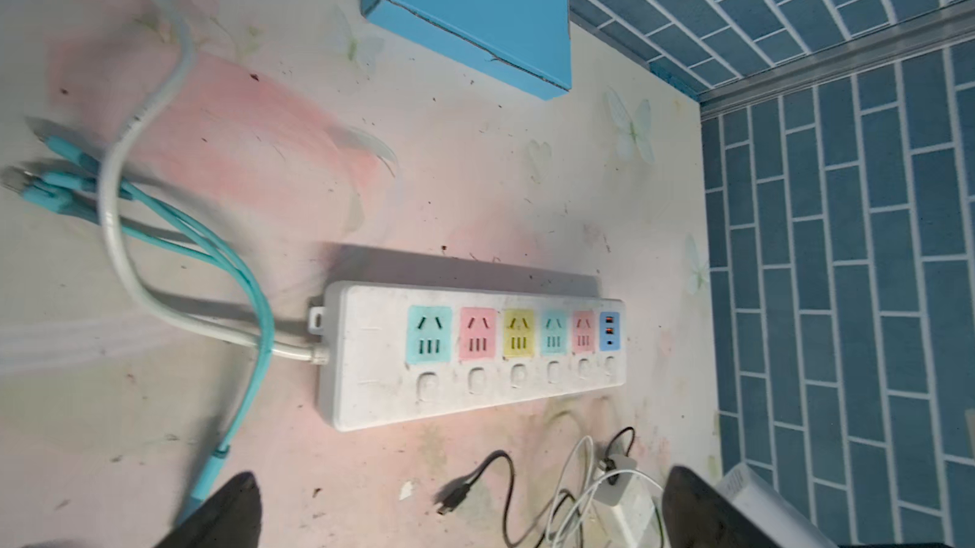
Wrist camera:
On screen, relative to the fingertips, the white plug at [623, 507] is lower.
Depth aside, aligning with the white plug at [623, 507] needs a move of 6in to the right and 11in down.
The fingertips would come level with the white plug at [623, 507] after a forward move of 7in.
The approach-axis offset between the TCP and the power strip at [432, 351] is 6in.
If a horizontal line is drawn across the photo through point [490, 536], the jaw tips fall above it.
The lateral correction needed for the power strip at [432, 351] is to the left.
